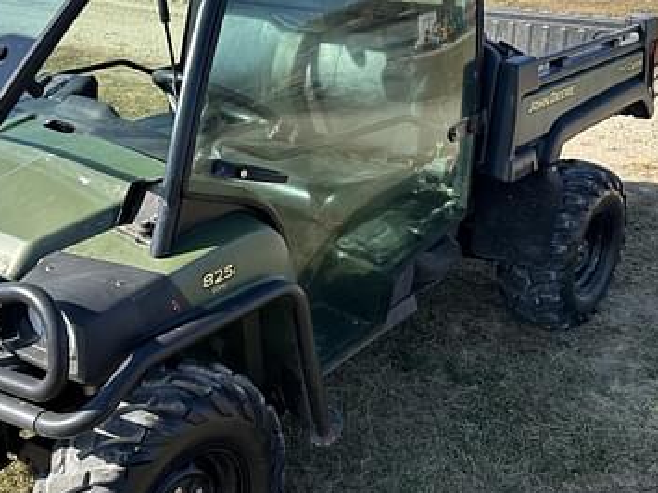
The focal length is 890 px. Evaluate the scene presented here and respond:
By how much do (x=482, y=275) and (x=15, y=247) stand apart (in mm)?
2764

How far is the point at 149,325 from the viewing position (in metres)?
2.02

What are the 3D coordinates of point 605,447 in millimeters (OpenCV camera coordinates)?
(952, 695, 3234)

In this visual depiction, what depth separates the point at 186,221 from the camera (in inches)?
86.2

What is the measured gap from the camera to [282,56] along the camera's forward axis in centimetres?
242

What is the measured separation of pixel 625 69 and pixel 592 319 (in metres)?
1.27

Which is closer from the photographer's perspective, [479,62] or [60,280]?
[60,280]

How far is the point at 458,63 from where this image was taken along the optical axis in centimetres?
317

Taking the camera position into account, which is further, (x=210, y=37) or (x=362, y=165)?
(x=362, y=165)

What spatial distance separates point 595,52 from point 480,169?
41.0 inches

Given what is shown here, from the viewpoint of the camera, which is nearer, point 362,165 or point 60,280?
point 60,280

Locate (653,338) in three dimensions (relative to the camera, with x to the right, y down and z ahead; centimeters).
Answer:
(137, 39, 397)

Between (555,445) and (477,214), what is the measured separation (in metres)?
1.01

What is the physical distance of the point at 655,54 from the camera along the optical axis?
4739 millimetres

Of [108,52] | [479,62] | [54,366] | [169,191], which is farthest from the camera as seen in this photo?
[479,62]

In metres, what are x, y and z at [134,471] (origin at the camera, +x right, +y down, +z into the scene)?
(-0.44, 0.51, 2.01)

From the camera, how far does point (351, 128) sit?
2724 mm

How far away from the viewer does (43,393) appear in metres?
1.84

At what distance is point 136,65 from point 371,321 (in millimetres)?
1151

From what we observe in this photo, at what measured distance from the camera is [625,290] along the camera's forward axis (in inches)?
173

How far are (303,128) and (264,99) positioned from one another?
0.65 feet

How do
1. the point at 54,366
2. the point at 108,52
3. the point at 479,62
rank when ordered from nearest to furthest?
the point at 54,366
the point at 108,52
the point at 479,62

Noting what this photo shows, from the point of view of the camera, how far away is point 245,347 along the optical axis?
97.3 inches
